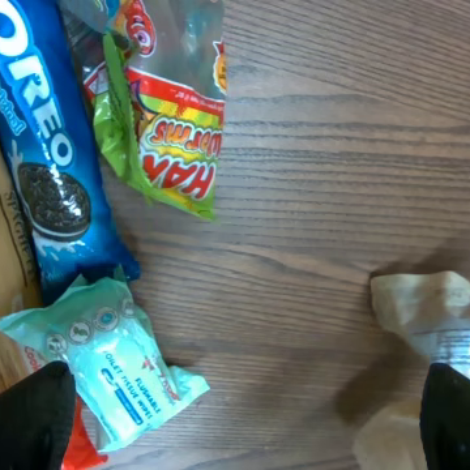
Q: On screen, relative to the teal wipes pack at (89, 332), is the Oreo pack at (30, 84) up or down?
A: up
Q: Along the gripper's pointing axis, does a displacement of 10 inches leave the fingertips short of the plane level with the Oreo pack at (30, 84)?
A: no
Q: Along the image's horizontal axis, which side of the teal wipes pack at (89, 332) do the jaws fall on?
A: right
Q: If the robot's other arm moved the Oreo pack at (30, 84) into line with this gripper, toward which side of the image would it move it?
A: right
